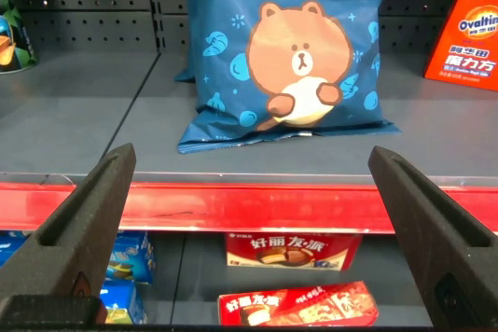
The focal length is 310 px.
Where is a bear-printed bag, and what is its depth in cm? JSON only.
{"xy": [284, 57], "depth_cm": 26.0}
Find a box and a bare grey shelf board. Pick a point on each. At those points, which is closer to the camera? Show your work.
Box: at (320, 252), depth: about 60.8 cm
Bare grey shelf board: at (464, 136), depth: about 30.1 cm
Compare the depths: 30.1 < 60.8
Closer: bare grey shelf board
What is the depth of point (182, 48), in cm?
46.0
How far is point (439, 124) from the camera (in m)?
0.318
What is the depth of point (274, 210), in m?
0.253
